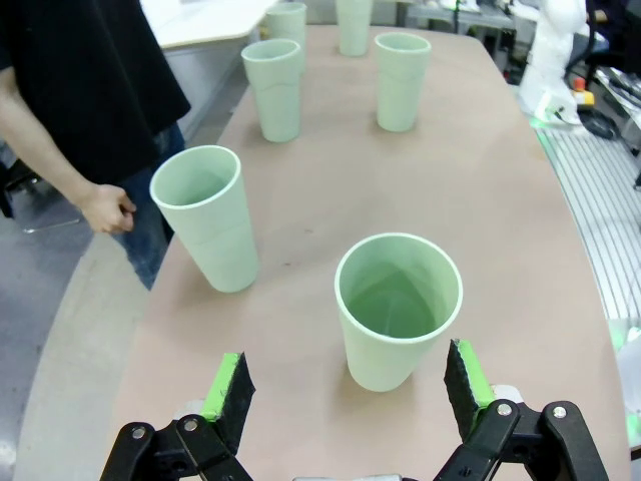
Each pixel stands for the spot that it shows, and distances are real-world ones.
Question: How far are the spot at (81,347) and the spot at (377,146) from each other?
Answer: around 1.535 metres

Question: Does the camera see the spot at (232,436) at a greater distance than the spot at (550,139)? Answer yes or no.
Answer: no

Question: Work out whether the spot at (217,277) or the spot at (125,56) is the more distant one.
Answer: the spot at (125,56)

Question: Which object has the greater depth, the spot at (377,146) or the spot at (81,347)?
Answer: the spot at (81,347)

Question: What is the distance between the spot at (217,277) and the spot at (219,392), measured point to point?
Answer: around 0.298 metres

